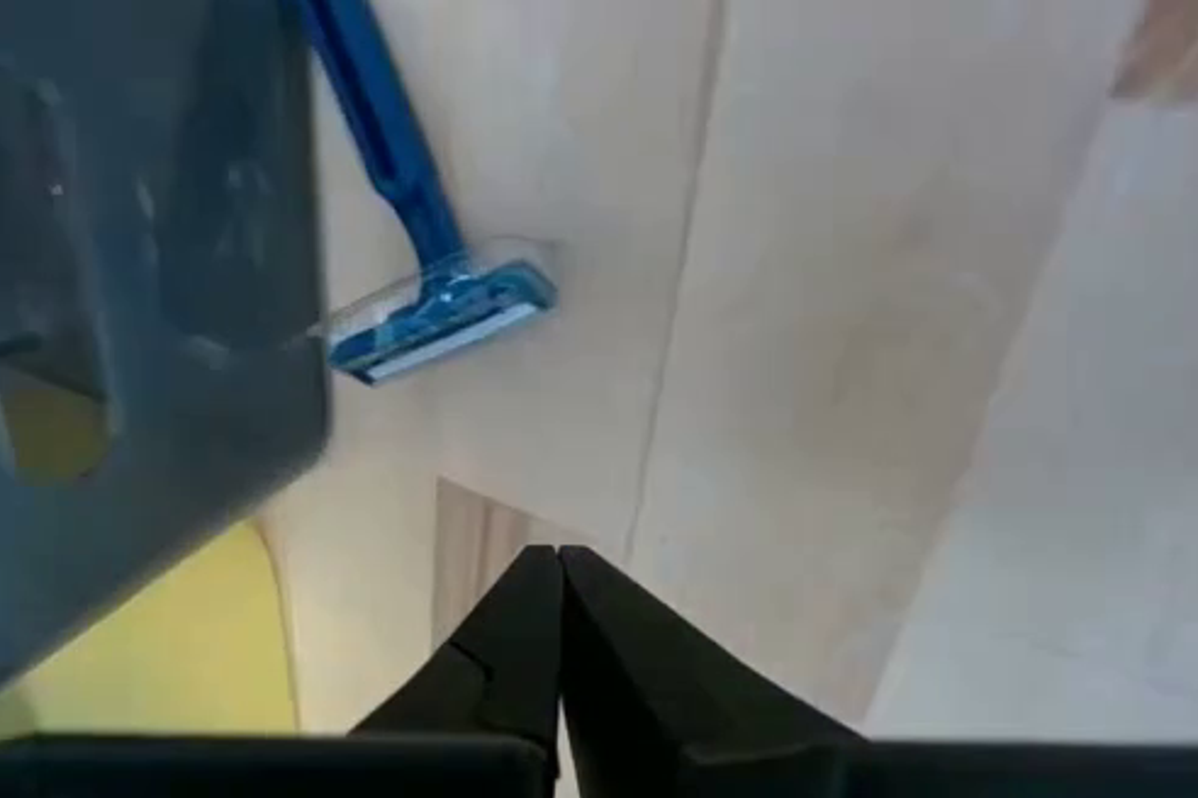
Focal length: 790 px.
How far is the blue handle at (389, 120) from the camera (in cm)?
14.2
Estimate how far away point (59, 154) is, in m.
0.110
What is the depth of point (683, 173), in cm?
11.8
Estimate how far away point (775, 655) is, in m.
0.135
